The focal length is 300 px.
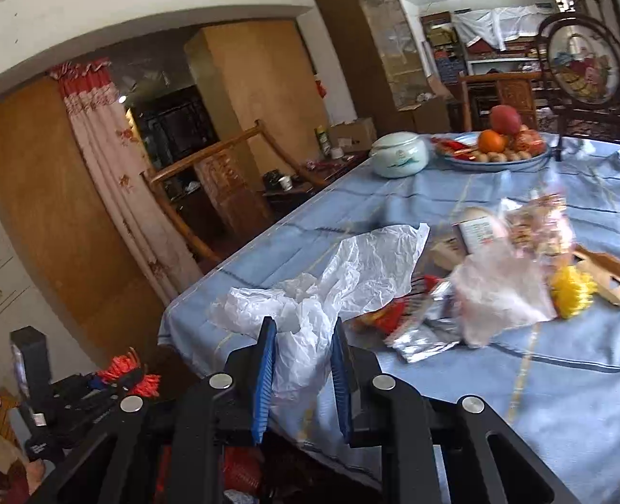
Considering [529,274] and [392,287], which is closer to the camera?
[392,287]

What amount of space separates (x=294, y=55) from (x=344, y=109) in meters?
0.714

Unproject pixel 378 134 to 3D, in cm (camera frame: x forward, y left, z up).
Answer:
(252.3, -63.5, 107.9)

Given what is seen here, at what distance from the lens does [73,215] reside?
1.234 metres

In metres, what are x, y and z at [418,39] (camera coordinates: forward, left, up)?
(3.040, -1.494, 2.878)

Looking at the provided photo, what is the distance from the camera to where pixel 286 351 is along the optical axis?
0.120 metres

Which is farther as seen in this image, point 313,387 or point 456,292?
point 456,292

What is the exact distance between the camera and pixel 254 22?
1.862 m

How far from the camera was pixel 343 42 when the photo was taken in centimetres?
213.3

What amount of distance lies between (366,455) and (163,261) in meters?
1.748

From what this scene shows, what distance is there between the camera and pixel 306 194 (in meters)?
1.849

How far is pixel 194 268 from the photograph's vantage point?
1.830 m

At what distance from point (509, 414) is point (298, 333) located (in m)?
0.178

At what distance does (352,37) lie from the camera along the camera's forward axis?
2058mm

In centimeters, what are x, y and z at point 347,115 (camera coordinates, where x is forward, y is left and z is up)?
(260.6, -36.8, 130.6)

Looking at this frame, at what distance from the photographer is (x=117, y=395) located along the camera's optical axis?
218 millimetres

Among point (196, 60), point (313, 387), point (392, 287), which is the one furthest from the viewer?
point (196, 60)

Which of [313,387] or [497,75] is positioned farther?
[497,75]

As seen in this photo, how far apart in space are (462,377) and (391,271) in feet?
0.448

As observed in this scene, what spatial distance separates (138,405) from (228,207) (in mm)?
1008

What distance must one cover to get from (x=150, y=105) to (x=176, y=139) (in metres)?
0.574

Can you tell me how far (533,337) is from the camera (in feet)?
0.682

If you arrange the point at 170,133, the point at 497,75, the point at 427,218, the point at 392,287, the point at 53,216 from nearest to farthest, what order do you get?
the point at 392,287, the point at 427,218, the point at 497,75, the point at 53,216, the point at 170,133
